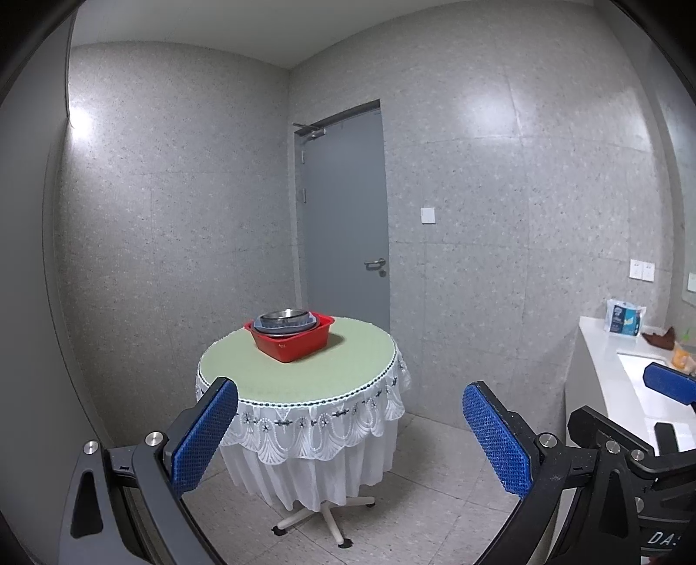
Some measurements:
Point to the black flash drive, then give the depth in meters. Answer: I can't tell, because I don't see any black flash drive.
Locate the round table and estimate the distance from the camera (meters). Answer: (348, 361), 0.6 m
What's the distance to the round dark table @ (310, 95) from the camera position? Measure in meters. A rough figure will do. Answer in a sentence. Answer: No round dark table in view, so I can't say.
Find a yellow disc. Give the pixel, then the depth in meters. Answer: This image doesn't seem to have a yellow disc in it.
